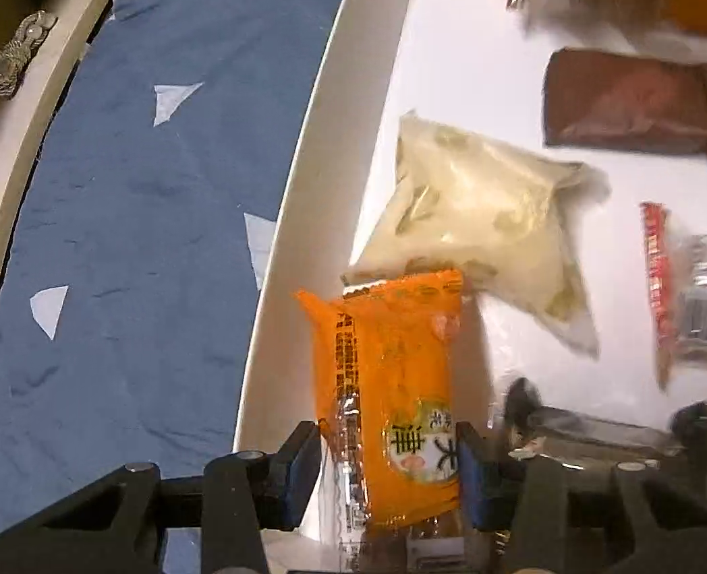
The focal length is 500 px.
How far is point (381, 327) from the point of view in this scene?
14.4 cm

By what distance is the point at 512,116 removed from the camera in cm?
20.8

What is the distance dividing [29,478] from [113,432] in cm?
9.7

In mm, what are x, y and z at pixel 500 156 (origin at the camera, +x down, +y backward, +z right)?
(-46, -167, 51)

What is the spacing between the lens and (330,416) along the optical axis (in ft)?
0.452

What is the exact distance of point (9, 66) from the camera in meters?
0.384

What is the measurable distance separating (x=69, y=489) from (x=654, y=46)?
15.61 inches

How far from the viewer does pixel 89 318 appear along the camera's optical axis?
27.3cm

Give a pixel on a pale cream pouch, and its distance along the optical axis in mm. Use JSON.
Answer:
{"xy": [481, 224], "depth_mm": 167}

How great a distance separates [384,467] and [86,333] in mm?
223

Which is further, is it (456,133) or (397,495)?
(456,133)

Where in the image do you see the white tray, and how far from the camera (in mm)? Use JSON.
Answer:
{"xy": [312, 122], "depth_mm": 193}

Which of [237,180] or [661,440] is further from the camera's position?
[237,180]

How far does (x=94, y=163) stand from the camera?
11.96 inches

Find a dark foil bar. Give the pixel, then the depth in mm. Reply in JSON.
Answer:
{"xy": [596, 432], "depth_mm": 143}

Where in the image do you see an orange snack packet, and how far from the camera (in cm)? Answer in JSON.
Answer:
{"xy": [390, 392], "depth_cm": 13.6}

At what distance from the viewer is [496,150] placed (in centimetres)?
16.8

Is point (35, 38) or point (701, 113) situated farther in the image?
point (35, 38)

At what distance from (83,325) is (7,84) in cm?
31.6

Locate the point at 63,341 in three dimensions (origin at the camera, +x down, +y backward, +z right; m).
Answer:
(0.031, -0.278, -0.183)

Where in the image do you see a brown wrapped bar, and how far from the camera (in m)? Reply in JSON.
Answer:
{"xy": [639, 109], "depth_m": 0.171}

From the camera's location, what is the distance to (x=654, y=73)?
170mm
